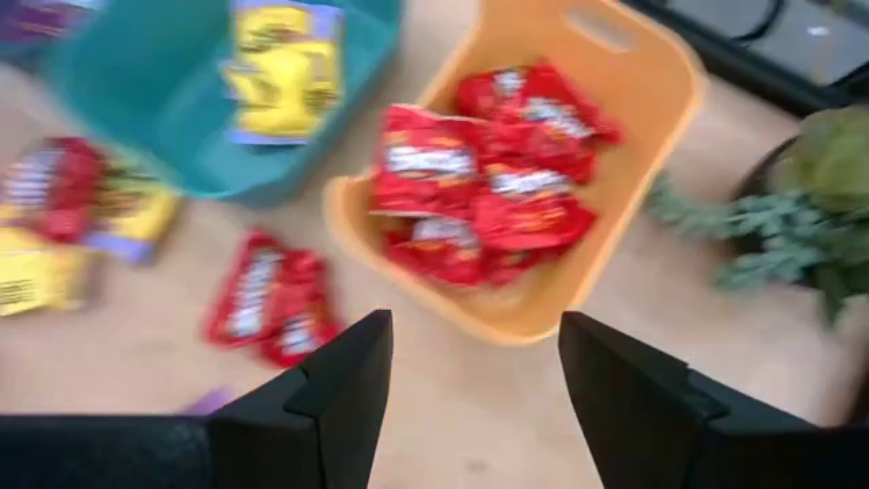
Q: Straight-line check: does the red packet @ column 265, row 299 lie more than 0.1 meters from the fingertips? Write 1 for yes and 0 for no.
A: 1
Q: To place the red packet @ column 265, row 299 at the orange bin @ column 638, row 94, which direction across the image would it travel, left or right?
A: right
Q: With respect to the image's vertical axis, is the orange bin @ column 638, row 94 displaced down or up from the red packet @ column 265, row 299?
A: up
Q: If the camera-carrying gripper advances 0.1 meters, do the fingertips travel past the point even with the orange bin @ column 638, row 94? Write 1 for yes and 0 for no.
A: 0
